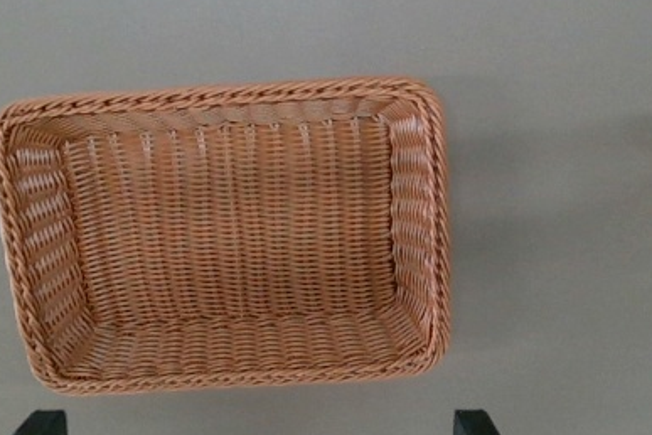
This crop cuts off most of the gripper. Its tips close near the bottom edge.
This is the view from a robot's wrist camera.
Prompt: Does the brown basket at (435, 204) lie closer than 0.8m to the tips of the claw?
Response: Yes.

